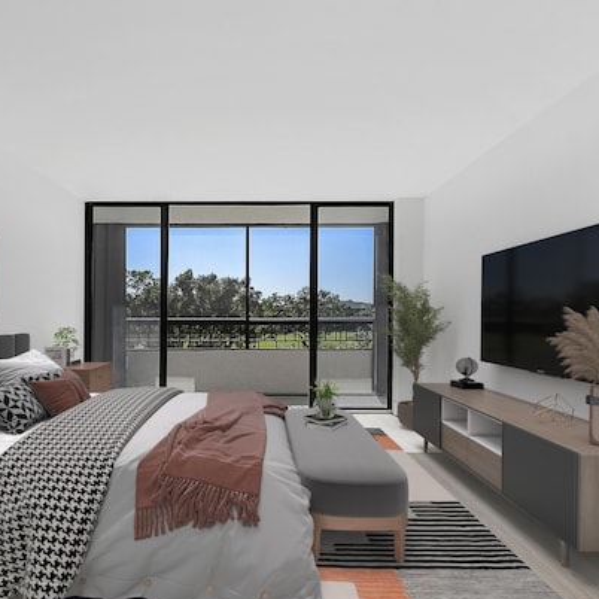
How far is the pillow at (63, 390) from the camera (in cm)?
299.6
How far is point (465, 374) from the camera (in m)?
4.059
